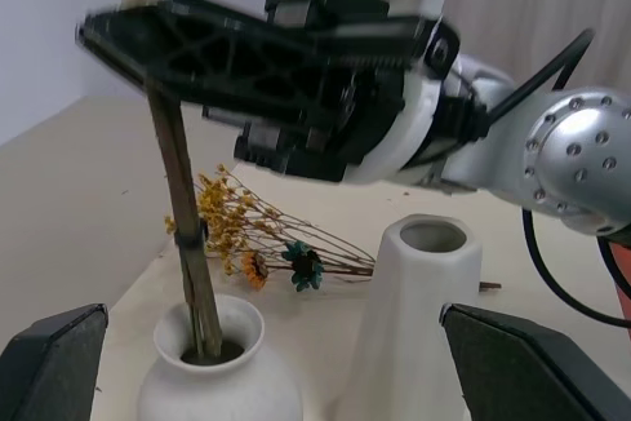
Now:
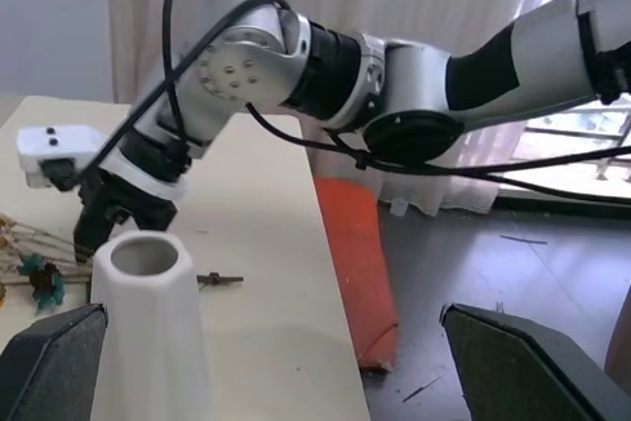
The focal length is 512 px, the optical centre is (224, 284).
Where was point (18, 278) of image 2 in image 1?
[281, 262]
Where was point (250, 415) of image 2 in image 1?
out of view
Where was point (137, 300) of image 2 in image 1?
[422, 274]
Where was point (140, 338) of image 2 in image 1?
[418, 313]
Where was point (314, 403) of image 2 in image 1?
out of view
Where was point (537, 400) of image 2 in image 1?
on the gripper
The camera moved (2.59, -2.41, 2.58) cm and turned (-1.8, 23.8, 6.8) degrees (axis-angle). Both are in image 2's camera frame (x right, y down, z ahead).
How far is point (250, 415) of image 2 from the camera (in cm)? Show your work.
Match in image 1: out of view, so can't triangulate
Depth ≈ 33.1 cm
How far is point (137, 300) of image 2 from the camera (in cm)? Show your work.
Match in image 1: (422, 274)
Lens distortion: small
Without the rotation = (422, 274) rotated by (1.8, -23.8, -6.8) degrees = (198, 249)
Disparity in x = 198 - 137 = 61 px
Pixels from centre = 198 - 224 = -26 px
Depth = (focal length × move right - pixels from centre × move ahead) / disparity = (512 × 2.59 - (-26) × 2.58) / 61 = (1326.08 - (-67.08)) / 61 = 1393.16 / 61 = 22.8 cm
